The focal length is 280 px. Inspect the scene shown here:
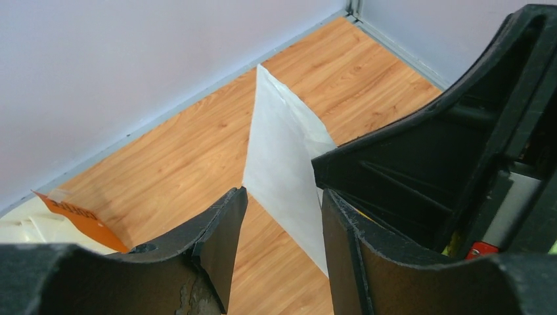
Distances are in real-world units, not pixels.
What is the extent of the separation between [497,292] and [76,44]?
54.8cm

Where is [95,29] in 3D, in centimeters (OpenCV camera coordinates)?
(-28.3, -19.7, 42.2)

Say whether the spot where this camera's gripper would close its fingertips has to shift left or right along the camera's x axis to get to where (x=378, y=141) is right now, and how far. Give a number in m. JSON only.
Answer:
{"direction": "right", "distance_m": 0.046}

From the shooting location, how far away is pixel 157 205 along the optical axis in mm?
516

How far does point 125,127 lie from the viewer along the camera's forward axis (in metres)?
0.585

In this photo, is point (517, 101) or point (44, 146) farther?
point (44, 146)

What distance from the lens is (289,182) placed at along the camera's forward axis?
6.78 inches

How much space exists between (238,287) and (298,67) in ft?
1.510

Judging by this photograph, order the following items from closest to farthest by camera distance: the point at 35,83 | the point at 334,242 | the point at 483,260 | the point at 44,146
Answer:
the point at 483,260, the point at 334,242, the point at 35,83, the point at 44,146

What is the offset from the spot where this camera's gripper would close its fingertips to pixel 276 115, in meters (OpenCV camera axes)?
(-0.002, -0.043, 0.013)

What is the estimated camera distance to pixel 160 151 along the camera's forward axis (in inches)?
22.23

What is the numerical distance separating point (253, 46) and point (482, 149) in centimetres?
60.3

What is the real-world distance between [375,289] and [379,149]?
82mm

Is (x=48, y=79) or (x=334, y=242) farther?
(x=48, y=79)

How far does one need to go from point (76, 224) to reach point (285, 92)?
429 mm

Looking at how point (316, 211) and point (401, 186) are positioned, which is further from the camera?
point (316, 211)

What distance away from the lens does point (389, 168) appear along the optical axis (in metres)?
0.135

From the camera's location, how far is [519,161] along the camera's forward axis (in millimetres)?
99

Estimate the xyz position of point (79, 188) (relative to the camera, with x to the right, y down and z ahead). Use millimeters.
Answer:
(-395, 53, 542)

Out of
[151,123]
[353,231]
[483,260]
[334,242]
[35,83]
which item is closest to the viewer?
[483,260]

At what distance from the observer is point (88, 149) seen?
0.570 m

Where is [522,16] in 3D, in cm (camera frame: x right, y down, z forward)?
(7.5, -4.5, 8.8)

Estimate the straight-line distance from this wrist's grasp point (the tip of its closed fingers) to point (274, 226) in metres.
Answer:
0.347

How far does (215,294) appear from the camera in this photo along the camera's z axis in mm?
90

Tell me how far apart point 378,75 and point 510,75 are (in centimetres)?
54.5

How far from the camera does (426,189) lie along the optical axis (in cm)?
12.6

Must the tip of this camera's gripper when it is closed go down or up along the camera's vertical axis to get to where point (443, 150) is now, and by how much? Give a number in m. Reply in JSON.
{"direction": "up", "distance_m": 0.021}
